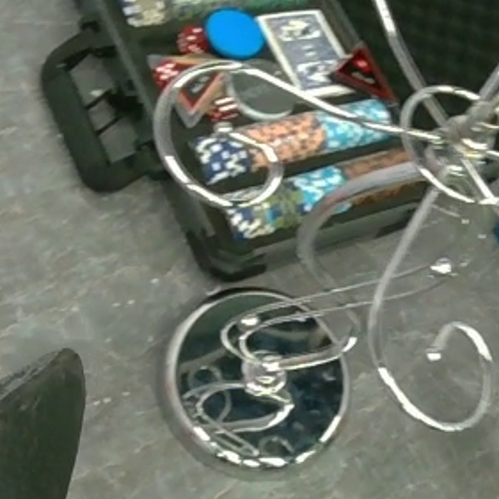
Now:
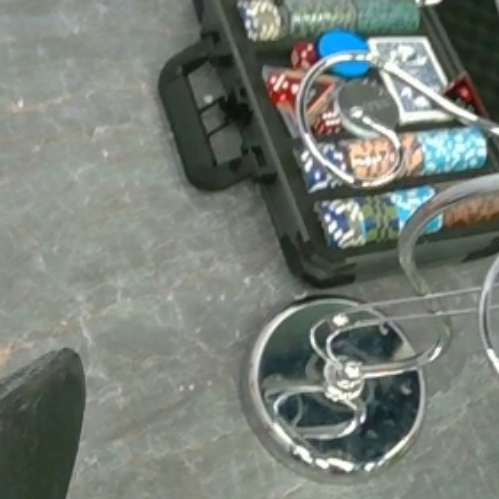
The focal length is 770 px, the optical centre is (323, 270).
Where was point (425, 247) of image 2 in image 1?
[334, 229]
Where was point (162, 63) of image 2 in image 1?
[43, 58]
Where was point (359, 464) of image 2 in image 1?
[289, 457]
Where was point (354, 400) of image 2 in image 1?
[277, 393]
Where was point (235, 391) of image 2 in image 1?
[153, 398]
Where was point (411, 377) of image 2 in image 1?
[332, 365]
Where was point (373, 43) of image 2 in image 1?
[263, 20]
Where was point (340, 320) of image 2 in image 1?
[250, 321]
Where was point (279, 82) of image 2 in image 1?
[167, 71]
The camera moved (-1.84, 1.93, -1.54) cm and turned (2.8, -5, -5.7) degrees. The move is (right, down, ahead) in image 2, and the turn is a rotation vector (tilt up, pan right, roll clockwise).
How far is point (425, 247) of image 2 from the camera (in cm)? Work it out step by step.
Same point in image 1: (334, 229)
Lens distortion: small
Without the rotation = (334, 229) rotated by (-2.8, 5, 5.7) degrees = (403, 271)
Shift in y = 271 − 247 = 24 px
Pixels from centre = 271 − 270 = 1 px
Depth = (focal length × move down − pixels from centre × move ahead) / shift = (770 × 1.93 − 1 × (-1.54)) / 24 = (1486.1 − (-1.54)) / 24 = 1487.64 / 24 = 62.0 cm
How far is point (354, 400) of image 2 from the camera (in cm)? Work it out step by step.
Same point in image 1: (277, 393)
Lens distortion: small
Without the rotation = (277, 393) rotated by (-2.8, 5, 5.7) degrees = (330, 430)
Shift in y = 430 − 400 = 30 px
Pixels from centre = 430 − 270 = 160 px
Depth = (focal length × move down − pixels from centre × move ahead) / shift = (770 × 1.93 − 160 × (-1.54)) / 30 = (1486.1 − (-246.4)) / 30 = 1732.5 / 30 = 57.8 cm
